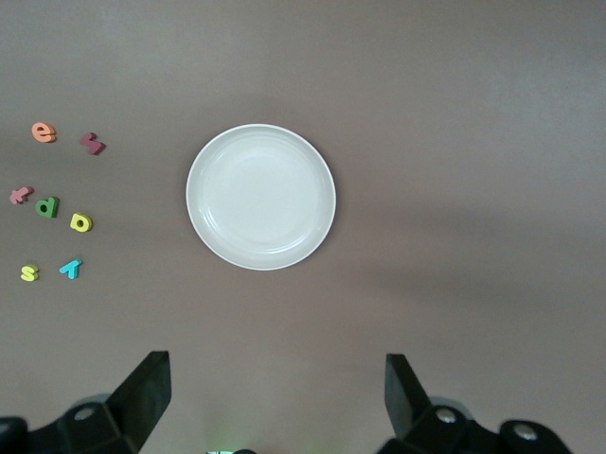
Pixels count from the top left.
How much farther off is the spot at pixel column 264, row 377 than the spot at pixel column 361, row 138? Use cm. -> Approximately 11.7 centimeters
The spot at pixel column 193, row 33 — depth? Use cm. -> Approximately 45.3 centimeters
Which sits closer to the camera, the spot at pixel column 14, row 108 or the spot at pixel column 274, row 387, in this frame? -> The spot at pixel column 14, row 108
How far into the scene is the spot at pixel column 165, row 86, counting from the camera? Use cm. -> Approximately 47.2 centimeters
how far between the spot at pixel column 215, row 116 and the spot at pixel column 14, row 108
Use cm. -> Approximately 27.2 centimeters
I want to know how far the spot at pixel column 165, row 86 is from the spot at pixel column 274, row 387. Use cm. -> Approximately 48.5 centimeters
